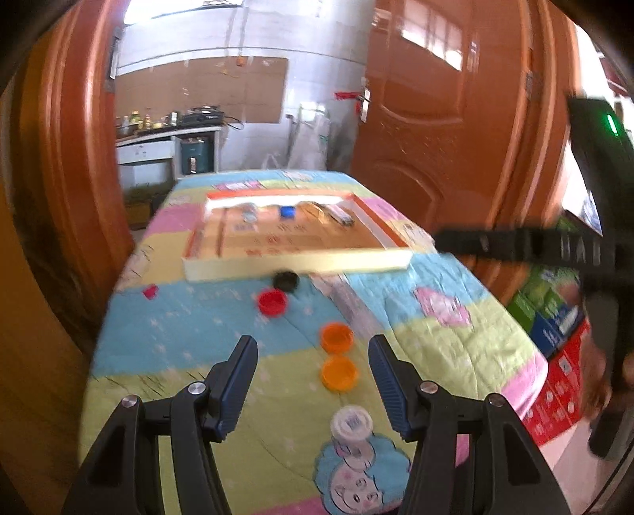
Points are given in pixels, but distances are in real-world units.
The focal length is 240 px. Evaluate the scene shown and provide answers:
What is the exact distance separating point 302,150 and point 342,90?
40.34 inches

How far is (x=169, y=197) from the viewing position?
48.0 centimetres

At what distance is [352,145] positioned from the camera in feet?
5.06

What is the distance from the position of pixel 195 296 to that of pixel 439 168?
777 mm

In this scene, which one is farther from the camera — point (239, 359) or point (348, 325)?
point (348, 325)

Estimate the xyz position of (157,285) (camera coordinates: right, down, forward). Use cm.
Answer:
(-18.8, 1.0, 24.8)

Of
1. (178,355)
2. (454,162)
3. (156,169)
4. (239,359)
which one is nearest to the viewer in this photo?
(239,359)

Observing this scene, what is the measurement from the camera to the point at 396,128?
80.7cm

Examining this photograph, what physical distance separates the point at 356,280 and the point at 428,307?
0.323 feet

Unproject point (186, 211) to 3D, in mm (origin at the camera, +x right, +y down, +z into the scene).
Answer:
(-249, -127, 413)

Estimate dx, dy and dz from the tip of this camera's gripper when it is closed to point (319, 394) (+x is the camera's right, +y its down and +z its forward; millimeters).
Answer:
(4, 60, 50)

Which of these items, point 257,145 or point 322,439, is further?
point 257,145

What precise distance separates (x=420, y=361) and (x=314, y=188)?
49.8cm

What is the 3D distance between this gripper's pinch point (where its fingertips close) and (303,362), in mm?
85

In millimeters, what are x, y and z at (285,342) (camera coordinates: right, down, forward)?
(-27, 61, 219)

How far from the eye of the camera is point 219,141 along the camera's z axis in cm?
146.2

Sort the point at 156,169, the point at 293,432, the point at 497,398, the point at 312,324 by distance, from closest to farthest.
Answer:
the point at 497,398
the point at 293,432
the point at 312,324
the point at 156,169

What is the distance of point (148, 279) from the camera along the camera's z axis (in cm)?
25.2

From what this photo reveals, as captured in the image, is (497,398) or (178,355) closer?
(497,398)

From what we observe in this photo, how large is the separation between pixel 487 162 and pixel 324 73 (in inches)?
77.70

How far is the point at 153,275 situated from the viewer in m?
0.26

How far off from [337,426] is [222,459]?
0.284 feet

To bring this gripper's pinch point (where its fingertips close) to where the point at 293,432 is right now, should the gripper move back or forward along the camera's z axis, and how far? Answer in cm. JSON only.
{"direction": "forward", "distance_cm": 2.1}

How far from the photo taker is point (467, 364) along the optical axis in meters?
0.21

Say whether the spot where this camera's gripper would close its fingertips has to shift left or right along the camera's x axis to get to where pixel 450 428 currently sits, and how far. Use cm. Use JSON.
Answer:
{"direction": "right", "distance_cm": 4.0}

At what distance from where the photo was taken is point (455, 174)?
609 millimetres

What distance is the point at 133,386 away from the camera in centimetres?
14.8
